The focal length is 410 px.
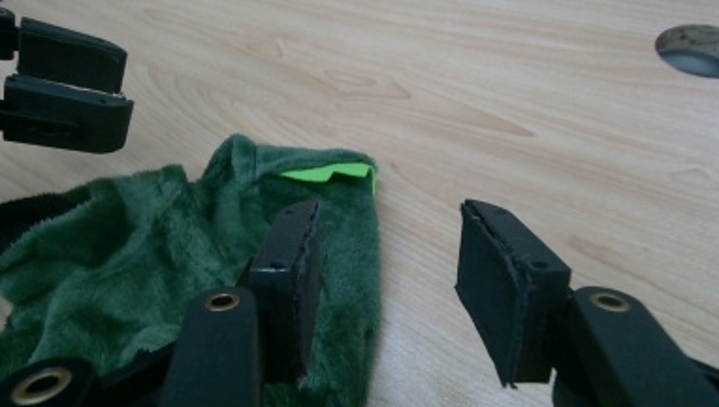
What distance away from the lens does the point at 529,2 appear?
0.278 m

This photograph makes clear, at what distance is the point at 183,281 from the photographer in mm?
171

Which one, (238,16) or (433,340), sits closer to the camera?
(433,340)

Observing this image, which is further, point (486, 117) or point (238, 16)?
point (238, 16)

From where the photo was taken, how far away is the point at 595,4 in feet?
0.878

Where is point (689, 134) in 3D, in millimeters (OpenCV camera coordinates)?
(161, -33, 199)

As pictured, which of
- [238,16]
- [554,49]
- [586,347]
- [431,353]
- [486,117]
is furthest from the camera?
[238,16]

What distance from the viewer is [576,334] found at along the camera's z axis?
65mm

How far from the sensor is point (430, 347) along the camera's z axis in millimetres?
157

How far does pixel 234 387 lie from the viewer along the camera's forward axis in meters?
0.051

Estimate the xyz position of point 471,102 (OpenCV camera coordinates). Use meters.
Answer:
(0.063, -0.056, 0.230)

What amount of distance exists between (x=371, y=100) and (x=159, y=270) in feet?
0.476

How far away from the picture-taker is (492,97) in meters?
0.230

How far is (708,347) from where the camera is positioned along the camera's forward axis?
145 millimetres

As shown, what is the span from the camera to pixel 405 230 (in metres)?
0.188

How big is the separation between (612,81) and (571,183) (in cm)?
7.8

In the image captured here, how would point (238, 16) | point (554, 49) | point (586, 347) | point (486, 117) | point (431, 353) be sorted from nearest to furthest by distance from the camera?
point (586, 347), point (431, 353), point (486, 117), point (554, 49), point (238, 16)

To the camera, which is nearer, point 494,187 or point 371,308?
point 371,308

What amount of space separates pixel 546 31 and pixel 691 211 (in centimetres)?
14.2

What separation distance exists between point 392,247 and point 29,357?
0.149 metres

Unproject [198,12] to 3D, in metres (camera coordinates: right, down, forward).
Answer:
(-0.129, -0.153, 0.327)

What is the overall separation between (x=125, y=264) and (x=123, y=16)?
0.267 m

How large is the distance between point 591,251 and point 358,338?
106 millimetres
